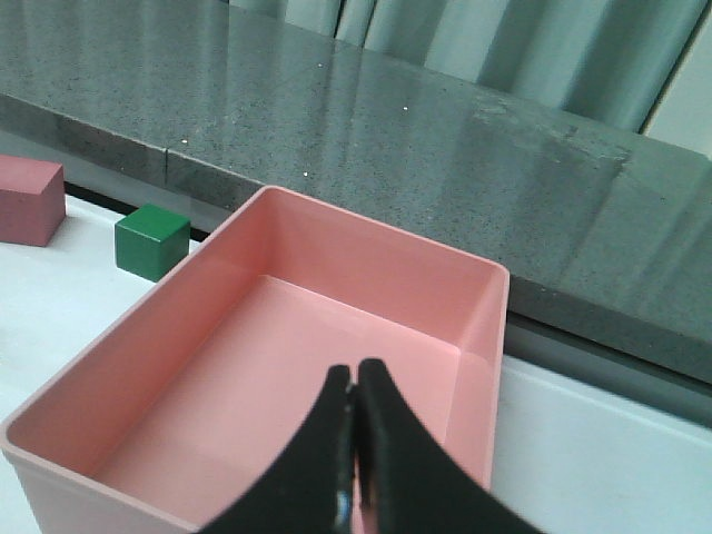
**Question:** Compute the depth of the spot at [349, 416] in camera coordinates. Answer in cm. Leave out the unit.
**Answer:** 8.9

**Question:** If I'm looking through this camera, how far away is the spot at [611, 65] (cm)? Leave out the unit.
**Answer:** 101.9

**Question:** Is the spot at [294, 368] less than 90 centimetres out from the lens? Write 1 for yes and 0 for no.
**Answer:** 1

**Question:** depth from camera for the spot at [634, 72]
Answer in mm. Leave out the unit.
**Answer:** 1001

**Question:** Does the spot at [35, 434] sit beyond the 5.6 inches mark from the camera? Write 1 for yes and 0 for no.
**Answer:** 1

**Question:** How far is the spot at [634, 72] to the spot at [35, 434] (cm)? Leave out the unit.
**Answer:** 107.0

